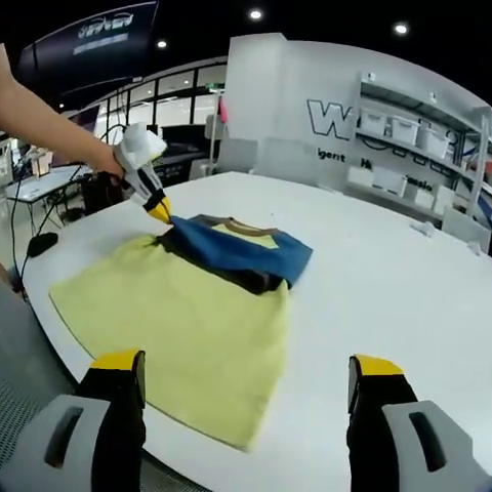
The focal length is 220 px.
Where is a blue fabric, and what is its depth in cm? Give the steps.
Position in the image: (220, 250)
Edge pixels: (184, 236), (306, 263)
Size in pixels = √((306 − 184)² + (263 − 236)²) = 125 px
True size ≈ 23.2 cm
Depth = focal length × true size ÷ size in pixels = 220 × 23.2 ÷ 125 = 40.8 cm
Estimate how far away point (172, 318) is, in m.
0.260
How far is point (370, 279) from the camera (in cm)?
36.9
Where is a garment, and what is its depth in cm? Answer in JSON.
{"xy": [211, 337], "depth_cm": 23.9}
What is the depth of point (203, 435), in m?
0.141
